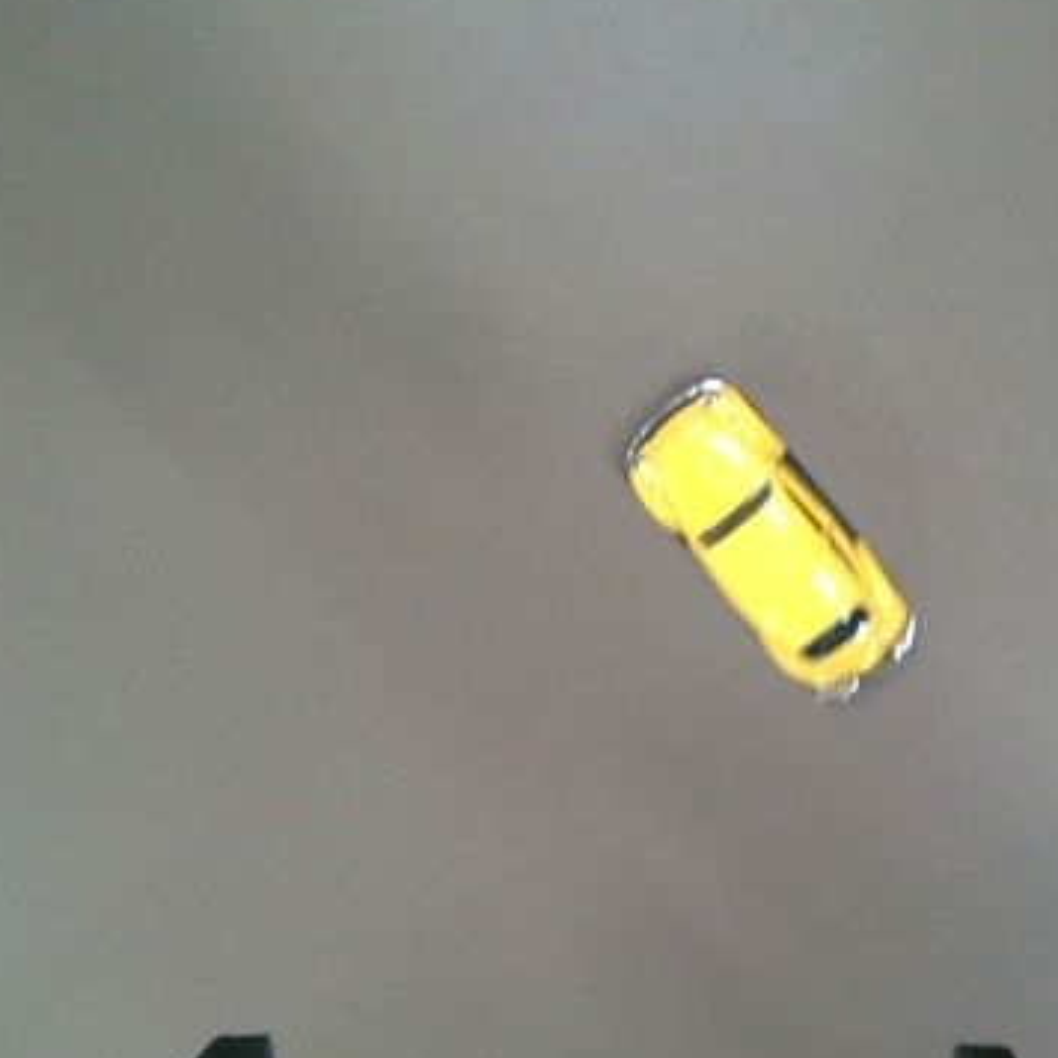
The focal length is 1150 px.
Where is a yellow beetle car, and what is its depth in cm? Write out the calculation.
Position in the image: (708, 468)
Edge pixels: (716, 587), (825, 495)
Apparent size = sqrt((825 - 716)**2 + (587 - 495)**2) = 143 px
True size ~ 4.6 cm
Distance = focal length * true size / apparent size = 1150 * 4.6 / 143 = 37.0 cm
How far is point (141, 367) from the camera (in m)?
0.399
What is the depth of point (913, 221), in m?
0.363
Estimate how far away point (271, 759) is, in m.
0.429
